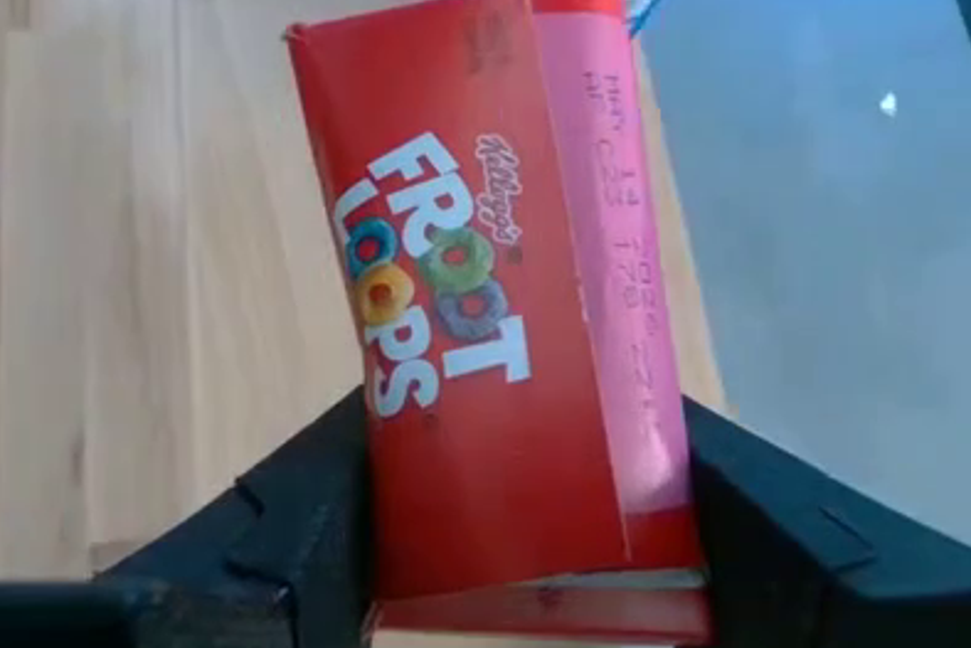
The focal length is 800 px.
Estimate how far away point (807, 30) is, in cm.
161.5
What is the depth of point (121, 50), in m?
0.475
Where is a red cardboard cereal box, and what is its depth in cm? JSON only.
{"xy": [469, 87], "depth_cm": 9.0}
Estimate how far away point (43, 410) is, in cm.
40.6
